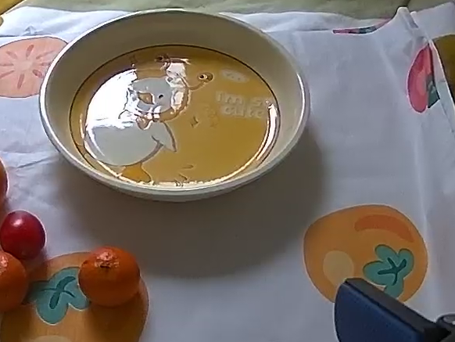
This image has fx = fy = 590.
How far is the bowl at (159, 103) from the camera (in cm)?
44.0
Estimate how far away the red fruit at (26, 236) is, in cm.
40.2
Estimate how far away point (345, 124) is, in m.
0.45
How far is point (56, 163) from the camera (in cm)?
43.8
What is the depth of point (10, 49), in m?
0.53
